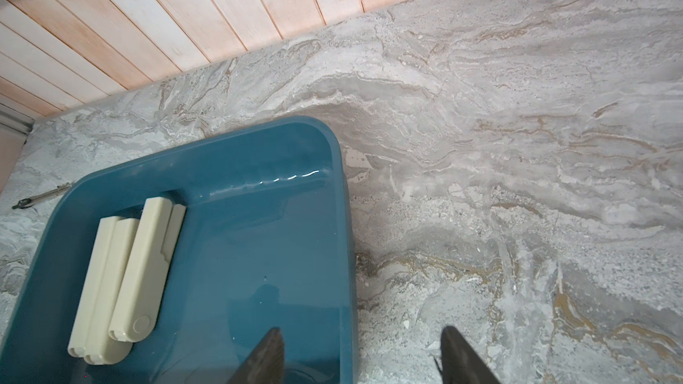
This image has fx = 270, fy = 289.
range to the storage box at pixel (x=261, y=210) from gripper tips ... 24 centimetres.
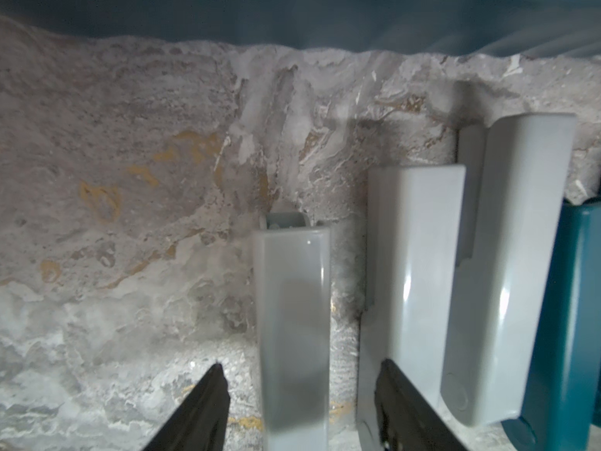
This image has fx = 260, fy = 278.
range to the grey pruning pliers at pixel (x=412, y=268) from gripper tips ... 5 centimetres.
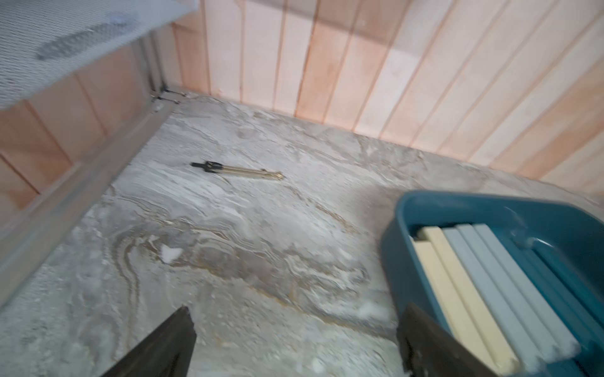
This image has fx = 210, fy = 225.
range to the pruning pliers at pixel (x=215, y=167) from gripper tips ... 25 centimetres.
